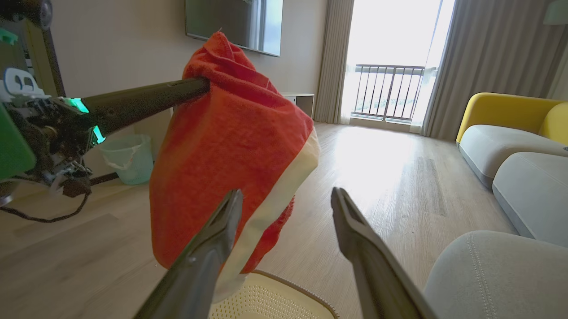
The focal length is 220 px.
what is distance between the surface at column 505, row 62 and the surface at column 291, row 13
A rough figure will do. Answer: Close to 265 cm.
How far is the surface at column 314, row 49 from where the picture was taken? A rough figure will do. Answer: About 320 cm from the camera.
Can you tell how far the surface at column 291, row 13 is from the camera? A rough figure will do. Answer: The surface at column 291, row 13 sits about 256 cm away.
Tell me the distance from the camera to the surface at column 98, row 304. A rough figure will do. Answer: That's 59 cm.
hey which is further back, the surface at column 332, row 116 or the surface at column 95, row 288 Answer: The surface at column 332, row 116, it's more distant.
